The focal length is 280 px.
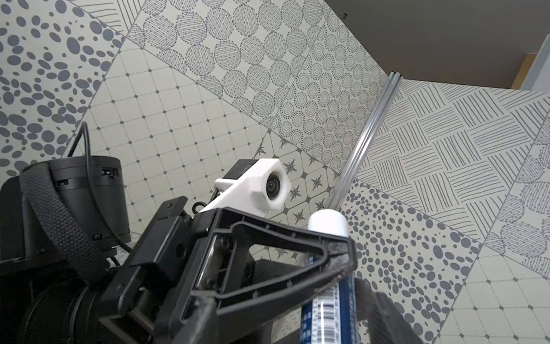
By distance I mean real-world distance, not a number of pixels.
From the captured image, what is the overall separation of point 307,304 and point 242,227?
5.0cm

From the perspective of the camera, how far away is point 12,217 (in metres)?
0.17

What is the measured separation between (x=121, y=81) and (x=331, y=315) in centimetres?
56.7

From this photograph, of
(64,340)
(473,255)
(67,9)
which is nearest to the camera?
(64,340)

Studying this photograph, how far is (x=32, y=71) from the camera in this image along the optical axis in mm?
477

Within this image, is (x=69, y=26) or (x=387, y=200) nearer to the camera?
(x=69, y=26)

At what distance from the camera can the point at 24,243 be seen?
166 millimetres

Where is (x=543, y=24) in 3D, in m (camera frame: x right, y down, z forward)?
(1.650, -0.844, 1.544)

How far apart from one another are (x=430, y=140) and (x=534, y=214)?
271mm

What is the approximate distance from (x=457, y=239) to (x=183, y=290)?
64.6cm

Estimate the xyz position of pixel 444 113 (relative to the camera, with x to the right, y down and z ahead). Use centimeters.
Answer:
(45.1, -14.5, 70.0)

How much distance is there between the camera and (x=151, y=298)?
130 millimetres

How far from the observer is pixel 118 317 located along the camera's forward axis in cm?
11.8

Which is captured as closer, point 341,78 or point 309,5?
point 309,5

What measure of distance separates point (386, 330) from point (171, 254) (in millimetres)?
97

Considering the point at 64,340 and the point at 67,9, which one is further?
the point at 67,9

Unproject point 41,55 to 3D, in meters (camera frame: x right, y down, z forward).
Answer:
(-0.388, -0.183, 0.475)

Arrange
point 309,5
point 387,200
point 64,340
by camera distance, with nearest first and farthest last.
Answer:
1. point 64,340
2. point 309,5
3. point 387,200

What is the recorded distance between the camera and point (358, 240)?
79.2 cm

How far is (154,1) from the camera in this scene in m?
0.52

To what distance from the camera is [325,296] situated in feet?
0.40

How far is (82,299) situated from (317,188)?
2.386ft

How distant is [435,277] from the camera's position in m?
0.61
